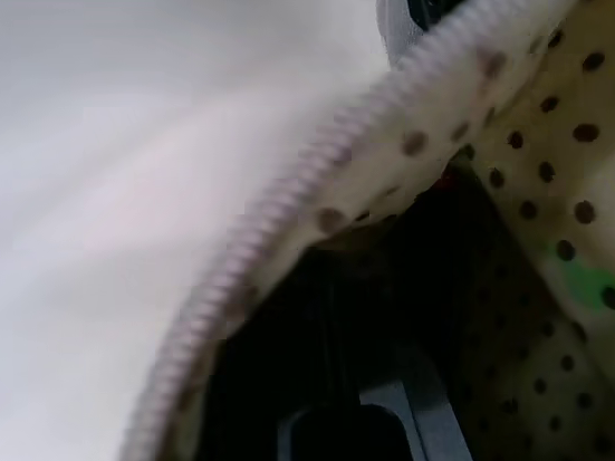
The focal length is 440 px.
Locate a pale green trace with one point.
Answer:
[570,284]

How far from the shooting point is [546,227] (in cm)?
7.2

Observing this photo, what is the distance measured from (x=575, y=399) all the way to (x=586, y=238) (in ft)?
0.088

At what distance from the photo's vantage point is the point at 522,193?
0.244 ft

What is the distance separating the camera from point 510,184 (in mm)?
76

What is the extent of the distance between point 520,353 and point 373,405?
3.8cm

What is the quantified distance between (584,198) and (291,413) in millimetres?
53

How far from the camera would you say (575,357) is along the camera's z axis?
73mm

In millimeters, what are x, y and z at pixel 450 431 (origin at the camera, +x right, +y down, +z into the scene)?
(18, 25, 55)

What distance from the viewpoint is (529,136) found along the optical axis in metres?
0.072

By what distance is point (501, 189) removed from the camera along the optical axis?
0.256ft

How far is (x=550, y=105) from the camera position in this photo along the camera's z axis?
68 millimetres

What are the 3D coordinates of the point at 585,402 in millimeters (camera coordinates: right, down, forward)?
(45, 28, 71)

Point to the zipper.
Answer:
(309, 186)

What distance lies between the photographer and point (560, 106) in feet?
0.219
